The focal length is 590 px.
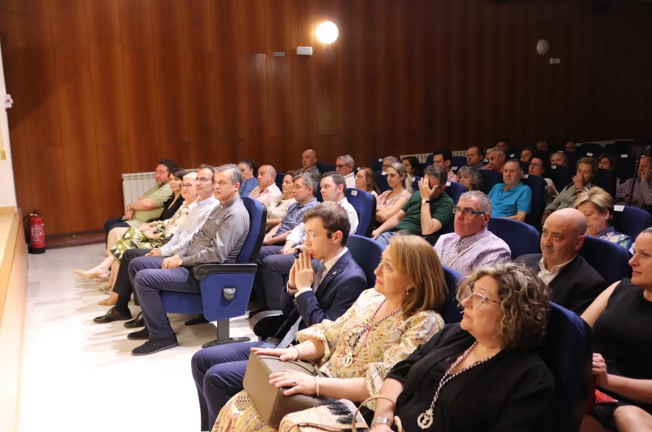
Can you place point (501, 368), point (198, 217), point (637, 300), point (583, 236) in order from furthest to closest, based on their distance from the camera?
point (198, 217) → point (583, 236) → point (637, 300) → point (501, 368)

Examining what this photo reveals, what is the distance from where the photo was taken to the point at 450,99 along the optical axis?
9.23 meters

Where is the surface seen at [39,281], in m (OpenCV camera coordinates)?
(-2.56, 0.59, 5.26)

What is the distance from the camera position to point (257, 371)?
2029 millimetres

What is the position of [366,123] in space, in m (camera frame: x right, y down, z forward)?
(0.59, -1.35, 8.57)

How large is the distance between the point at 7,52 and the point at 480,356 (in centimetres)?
637

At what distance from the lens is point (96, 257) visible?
6.14 m

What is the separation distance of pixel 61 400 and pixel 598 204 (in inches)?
118

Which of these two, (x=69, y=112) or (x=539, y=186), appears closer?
(x=539, y=186)

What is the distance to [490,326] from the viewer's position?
5.22ft

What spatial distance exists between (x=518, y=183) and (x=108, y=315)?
3430 mm

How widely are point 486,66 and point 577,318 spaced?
8.66 meters

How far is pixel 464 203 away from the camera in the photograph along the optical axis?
2943 mm

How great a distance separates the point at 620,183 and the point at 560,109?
4.72 metres

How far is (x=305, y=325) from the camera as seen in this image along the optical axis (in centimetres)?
258

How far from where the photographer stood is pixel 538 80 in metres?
10.1

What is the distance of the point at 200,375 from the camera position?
2.52 meters

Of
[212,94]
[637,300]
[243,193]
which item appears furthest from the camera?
[212,94]

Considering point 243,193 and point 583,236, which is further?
point 243,193

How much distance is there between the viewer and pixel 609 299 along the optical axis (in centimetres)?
206

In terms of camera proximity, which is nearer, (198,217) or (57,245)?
(198,217)

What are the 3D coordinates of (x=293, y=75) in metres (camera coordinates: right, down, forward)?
(-0.43, -1.88, 7.91)

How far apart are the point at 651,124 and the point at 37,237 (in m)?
11.2
